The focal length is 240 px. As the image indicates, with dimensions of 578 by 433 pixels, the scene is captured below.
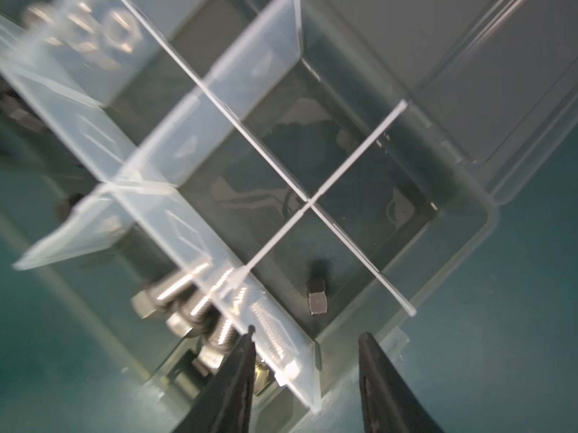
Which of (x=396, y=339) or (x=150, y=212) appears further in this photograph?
(x=396, y=339)

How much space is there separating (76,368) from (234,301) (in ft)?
0.50

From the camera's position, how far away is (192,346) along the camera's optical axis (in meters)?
0.17

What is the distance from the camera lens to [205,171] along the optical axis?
0.583ft

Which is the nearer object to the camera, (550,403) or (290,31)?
(290,31)

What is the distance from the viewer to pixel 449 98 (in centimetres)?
16.2

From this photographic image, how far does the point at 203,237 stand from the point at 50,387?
0.550 feet

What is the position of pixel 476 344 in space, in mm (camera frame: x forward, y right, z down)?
(171, 137, 87)

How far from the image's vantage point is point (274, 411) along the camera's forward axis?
16.6cm

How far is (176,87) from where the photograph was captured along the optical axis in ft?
0.58

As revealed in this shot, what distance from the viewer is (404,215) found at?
0.17 m

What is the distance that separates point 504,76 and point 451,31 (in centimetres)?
4.8

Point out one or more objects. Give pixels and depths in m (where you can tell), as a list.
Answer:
- clear box (480,224)
- dark nut (316,298): 0.162 m

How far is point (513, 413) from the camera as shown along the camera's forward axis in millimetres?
171

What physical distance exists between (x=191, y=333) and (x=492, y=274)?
0.21m

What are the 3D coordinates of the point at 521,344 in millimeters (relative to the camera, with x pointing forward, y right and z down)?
(169, 169, 87)

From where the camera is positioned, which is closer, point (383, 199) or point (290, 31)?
point (290, 31)

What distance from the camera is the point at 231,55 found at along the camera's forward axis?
118mm
